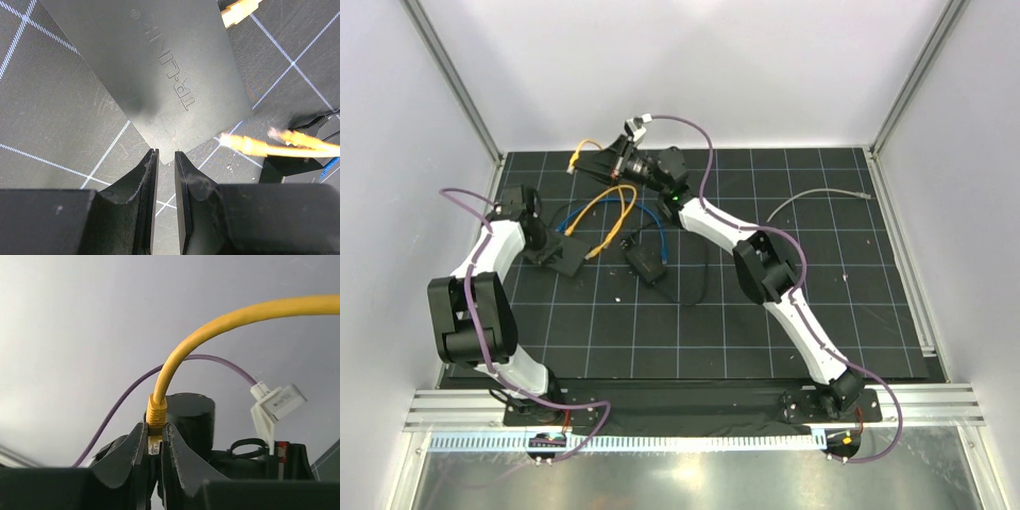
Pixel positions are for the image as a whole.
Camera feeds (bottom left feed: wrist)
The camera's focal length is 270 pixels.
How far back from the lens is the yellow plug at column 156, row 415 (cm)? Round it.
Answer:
14 centimeters
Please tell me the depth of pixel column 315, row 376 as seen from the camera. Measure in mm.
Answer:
489 millimeters
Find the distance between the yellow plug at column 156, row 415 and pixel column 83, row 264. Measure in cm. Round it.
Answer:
46 centimeters
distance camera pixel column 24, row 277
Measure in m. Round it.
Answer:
0.55 meters
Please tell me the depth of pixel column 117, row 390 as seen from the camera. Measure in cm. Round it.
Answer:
62 centimeters
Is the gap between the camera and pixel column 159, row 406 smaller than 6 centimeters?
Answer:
nope
